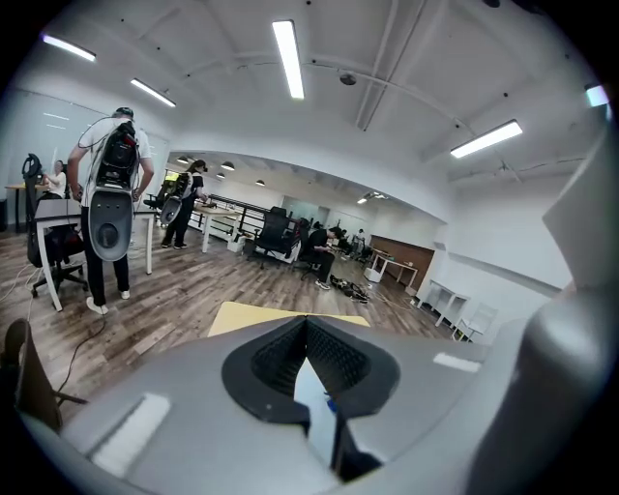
more remote of point (186, 136) and point (183, 246) = Point (186, 136).
point (332, 289) depth = 269 centimetres.
point (409, 248) distance from lens = 456 centimetres.
point (309, 300) depth value = 210 centimetres.
further back: point (281, 294) or point (356, 212) = Point (356, 212).
point (183, 246) to point (409, 248) straight line = 645 centimetres.
straight-line distance point (332, 289) to point (281, 294) = 109 centimetres.
